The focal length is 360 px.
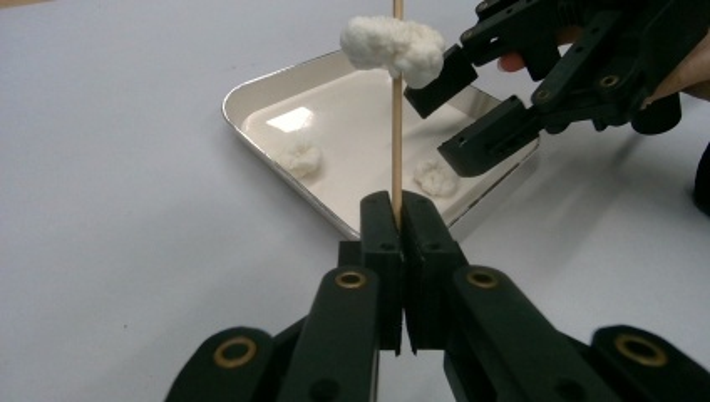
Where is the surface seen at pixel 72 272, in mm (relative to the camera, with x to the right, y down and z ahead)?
(-117, 29, 150)

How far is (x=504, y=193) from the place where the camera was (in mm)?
208

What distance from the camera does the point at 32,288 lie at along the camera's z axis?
14.3 cm

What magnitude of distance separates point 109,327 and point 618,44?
0.222 metres

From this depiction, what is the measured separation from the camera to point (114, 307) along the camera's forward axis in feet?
0.466

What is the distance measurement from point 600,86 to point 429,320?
0.119m

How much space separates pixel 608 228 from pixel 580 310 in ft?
0.205

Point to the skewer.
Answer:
(397, 133)

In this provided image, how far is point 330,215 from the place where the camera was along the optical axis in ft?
0.528

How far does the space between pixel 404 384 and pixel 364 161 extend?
0.392 ft

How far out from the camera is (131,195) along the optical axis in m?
0.180

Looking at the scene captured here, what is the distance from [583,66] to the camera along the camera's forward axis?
0.465ft

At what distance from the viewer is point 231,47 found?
28.9cm

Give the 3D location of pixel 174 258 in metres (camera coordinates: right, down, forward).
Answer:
(-0.079, 0.025, 0.159)

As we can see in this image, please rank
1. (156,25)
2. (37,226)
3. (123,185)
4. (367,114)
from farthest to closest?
1. (156,25)
2. (367,114)
3. (123,185)
4. (37,226)

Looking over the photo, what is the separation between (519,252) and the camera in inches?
7.14

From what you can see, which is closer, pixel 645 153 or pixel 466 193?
pixel 466 193

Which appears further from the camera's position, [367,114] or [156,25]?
[156,25]
